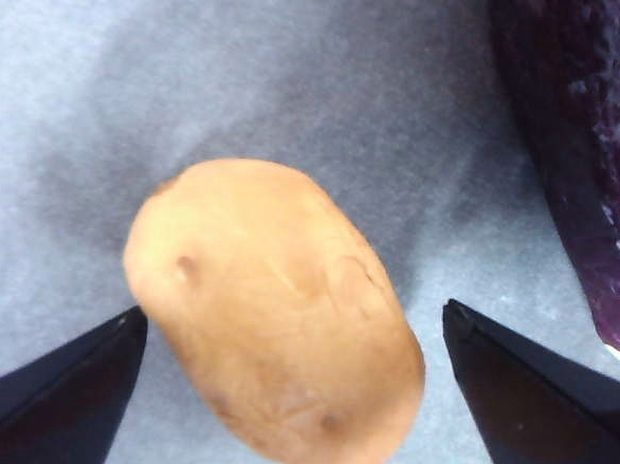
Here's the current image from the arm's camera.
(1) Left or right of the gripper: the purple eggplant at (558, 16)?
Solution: right
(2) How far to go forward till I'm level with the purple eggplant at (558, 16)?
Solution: 0.029 metres
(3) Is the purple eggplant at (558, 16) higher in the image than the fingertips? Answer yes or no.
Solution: yes
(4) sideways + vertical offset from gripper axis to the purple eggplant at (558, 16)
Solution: 0.072 metres to the right; 0.078 metres up
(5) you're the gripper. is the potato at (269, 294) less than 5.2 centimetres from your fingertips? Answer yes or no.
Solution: yes
